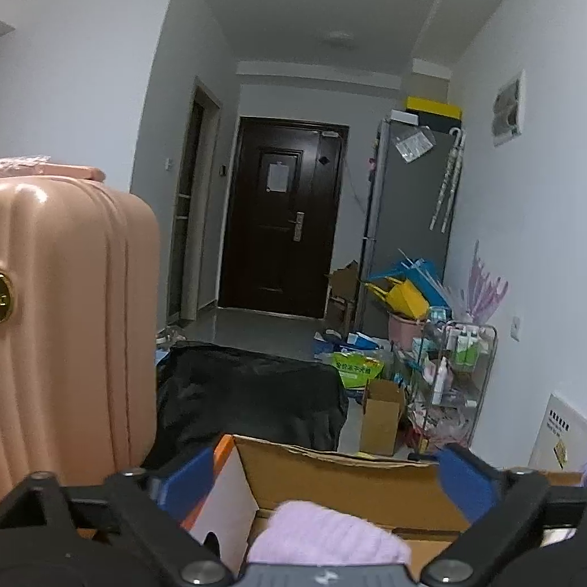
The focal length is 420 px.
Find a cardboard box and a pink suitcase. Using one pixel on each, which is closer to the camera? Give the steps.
Cardboard box: at (385, 400), depth: about 188.7 cm
Pink suitcase: at (18, 278), depth: about 16.1 cm
Depths: 16.1 < 188.7
Closer: pink suitcase
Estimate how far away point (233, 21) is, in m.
2.676
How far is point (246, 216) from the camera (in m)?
4.276
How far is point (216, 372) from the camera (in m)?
1.038
